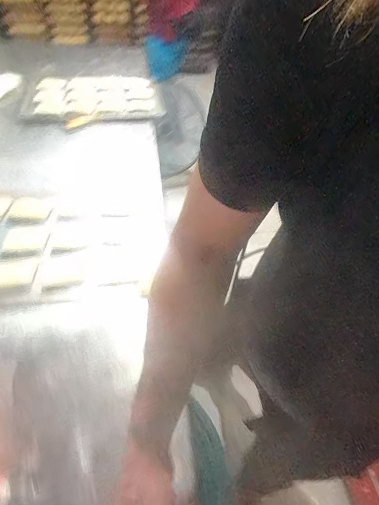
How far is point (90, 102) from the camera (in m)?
0.967
